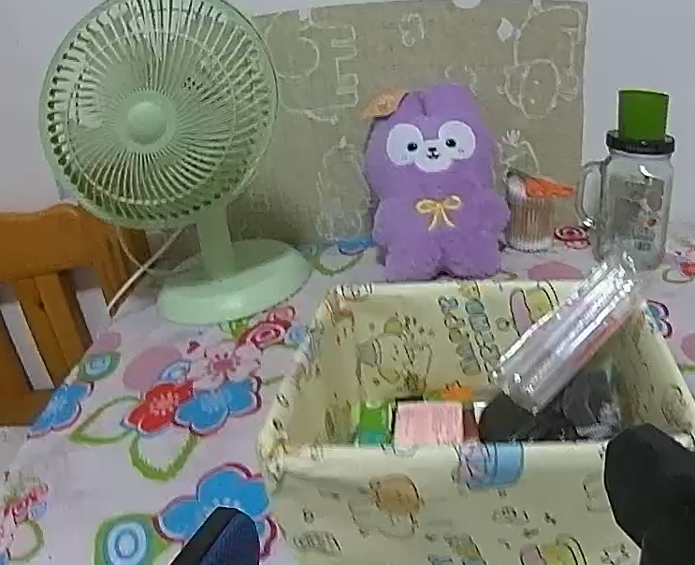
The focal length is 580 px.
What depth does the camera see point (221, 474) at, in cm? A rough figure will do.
37
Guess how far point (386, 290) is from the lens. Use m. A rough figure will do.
0.36
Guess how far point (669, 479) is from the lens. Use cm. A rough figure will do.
7
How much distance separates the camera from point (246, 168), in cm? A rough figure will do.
50
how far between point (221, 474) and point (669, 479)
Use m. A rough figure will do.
0.34
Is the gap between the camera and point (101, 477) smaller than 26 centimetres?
no
